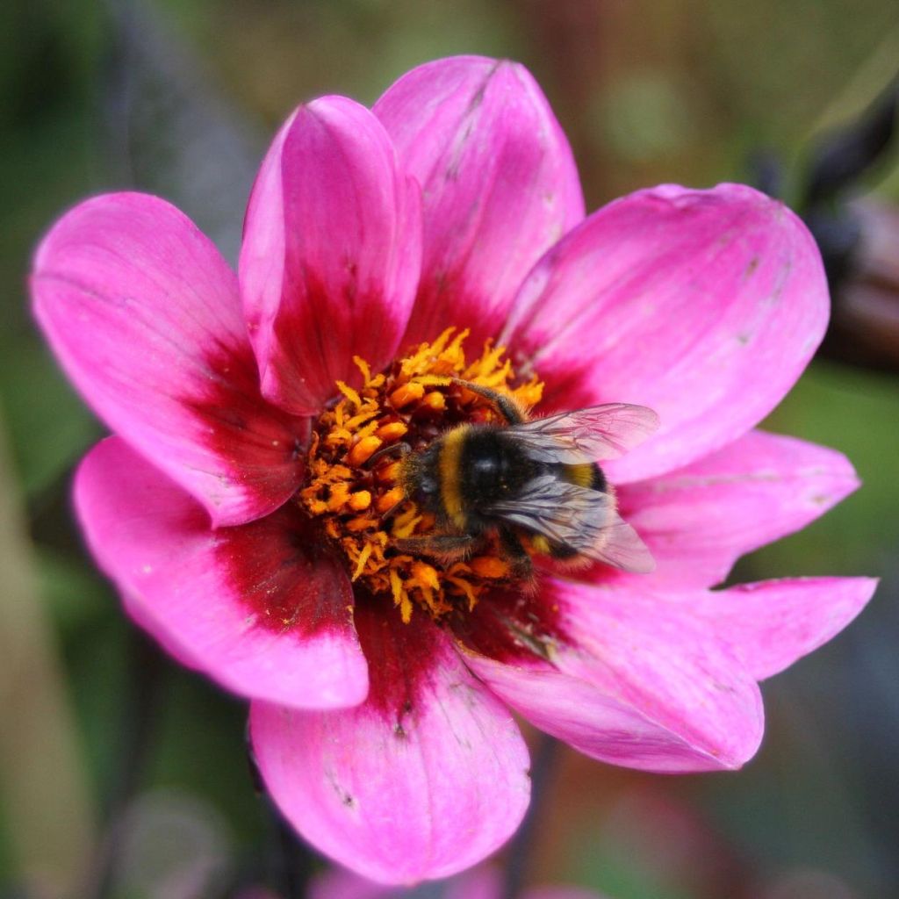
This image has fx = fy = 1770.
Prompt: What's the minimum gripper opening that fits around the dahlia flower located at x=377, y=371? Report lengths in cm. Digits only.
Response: 6.8

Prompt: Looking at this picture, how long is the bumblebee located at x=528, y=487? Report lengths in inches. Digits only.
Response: 0.8

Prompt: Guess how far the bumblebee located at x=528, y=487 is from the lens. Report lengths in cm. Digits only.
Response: 13.7

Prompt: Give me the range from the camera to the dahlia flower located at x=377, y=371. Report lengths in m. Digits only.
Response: 0.152

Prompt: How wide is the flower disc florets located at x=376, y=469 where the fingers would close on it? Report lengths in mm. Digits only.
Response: 22

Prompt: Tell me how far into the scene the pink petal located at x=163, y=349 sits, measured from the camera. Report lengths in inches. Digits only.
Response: 5.2

